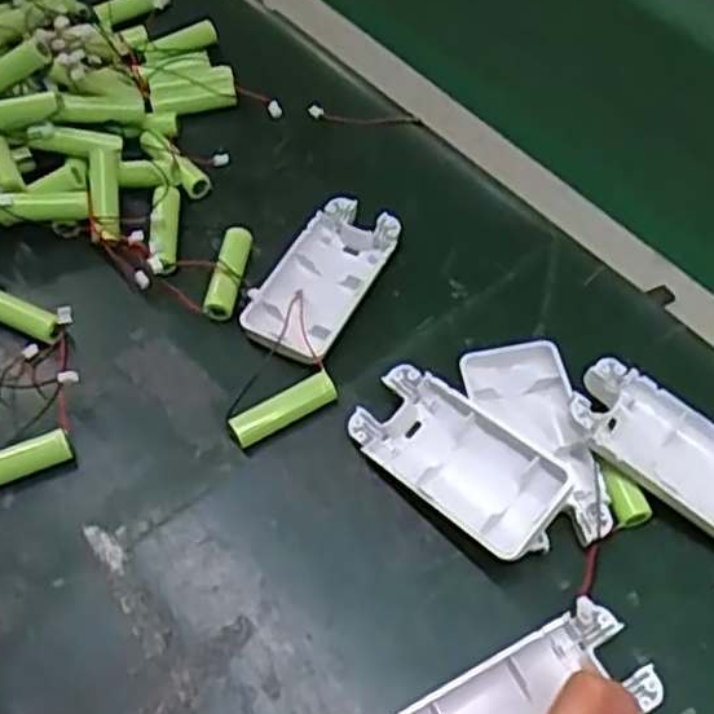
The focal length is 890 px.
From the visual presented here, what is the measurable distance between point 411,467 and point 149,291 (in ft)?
0.52

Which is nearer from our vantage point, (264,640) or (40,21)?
(264,640)

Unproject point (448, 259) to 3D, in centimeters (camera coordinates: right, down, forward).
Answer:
(4.6, -5.0, 45.0)

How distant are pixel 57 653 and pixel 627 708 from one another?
8.35 inches

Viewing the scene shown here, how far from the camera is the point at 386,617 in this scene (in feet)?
1.15

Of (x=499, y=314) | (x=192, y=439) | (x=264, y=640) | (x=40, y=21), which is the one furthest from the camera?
(x=40, y=21)

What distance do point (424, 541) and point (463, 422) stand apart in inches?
2.06

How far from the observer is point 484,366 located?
0.41 meters

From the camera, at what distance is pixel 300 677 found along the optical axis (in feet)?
1.11

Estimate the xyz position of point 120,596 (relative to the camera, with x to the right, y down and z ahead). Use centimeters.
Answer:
(-9.5, 9.7, 35.6)

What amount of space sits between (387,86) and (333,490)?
25.2cm

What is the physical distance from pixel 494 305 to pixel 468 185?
0.258ft

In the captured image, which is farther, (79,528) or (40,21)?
(40,21)

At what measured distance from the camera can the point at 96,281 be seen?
1.500 ft

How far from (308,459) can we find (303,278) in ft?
0.33

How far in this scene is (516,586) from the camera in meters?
0.36

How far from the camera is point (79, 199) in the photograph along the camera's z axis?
0.45m

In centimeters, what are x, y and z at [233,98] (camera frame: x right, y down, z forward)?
(-7.3, -15.2, 52.0)

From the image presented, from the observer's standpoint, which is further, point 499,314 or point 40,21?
point 40,21

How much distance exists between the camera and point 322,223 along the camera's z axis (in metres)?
0.46

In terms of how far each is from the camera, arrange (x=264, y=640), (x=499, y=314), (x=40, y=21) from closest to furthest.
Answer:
(x=264, y=640), (x=499, y=314), (x=40, y=21)

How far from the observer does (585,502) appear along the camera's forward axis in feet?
1.21

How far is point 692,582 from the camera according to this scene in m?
0.36
